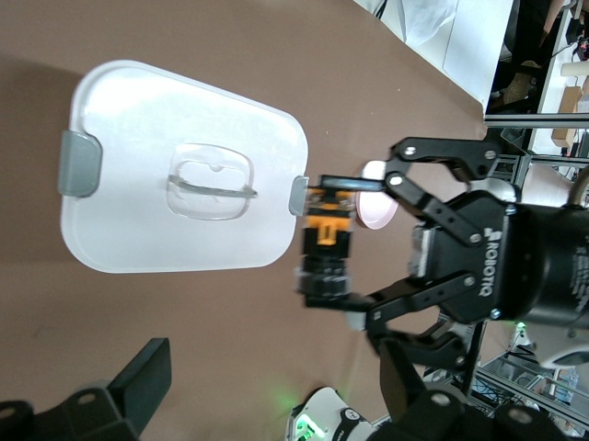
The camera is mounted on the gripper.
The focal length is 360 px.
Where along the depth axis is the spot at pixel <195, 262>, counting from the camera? Somewhere near 477 mm.
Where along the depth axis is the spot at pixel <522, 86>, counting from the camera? Somewhere near 1978 mm.
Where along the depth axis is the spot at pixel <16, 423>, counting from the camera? Somewhere near 94 mm.
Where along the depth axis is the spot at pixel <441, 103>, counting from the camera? Somewhere near 1103 mm.
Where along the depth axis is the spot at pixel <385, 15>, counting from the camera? Somewhere near 841 mm.
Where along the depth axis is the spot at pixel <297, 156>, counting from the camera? Somewhere near 551 mm.
